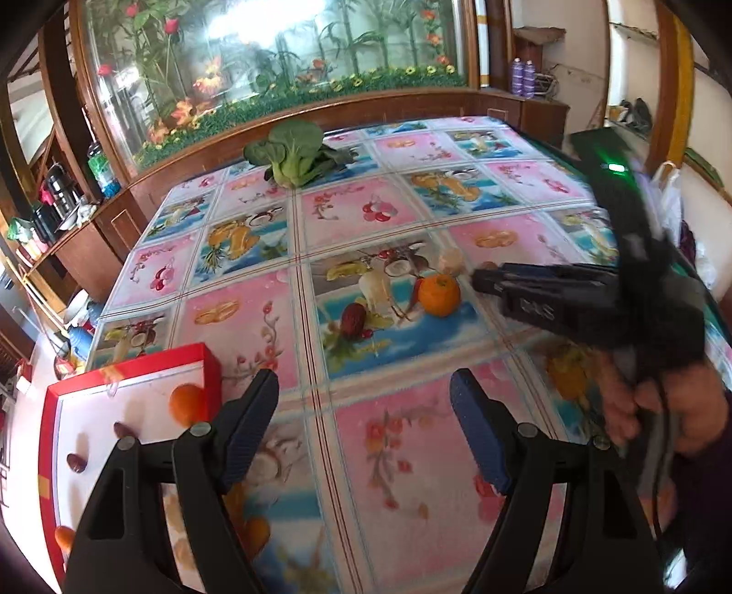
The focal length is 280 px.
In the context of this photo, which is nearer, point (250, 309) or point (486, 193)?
point (250, 309)

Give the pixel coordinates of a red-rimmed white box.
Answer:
(197, 354)

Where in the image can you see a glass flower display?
(275, 60)

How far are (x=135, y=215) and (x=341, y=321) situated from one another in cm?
145.4

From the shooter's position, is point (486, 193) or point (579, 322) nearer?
point (579, 322)

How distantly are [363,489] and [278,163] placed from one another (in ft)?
1.315

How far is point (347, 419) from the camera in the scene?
0.173 metres

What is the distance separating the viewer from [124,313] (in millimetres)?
264

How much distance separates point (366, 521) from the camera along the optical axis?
0.420ft

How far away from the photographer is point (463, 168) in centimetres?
38.1

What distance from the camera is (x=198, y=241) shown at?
344mm

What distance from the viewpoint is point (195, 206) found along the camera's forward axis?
1.391 feet

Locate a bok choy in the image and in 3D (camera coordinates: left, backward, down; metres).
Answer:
(288, 153), at (0.107, -0.357, -0.213)

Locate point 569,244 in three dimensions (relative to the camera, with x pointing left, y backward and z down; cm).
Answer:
(-23.4, -25.1, -6.4)

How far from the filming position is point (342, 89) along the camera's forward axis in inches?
39.58

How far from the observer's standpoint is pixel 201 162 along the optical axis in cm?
100.4

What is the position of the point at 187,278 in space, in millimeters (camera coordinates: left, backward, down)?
(213, -293, -27)

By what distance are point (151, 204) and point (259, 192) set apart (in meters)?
1.128

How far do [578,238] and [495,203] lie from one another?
0.116 metres

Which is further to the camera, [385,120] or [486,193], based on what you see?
[385,120]
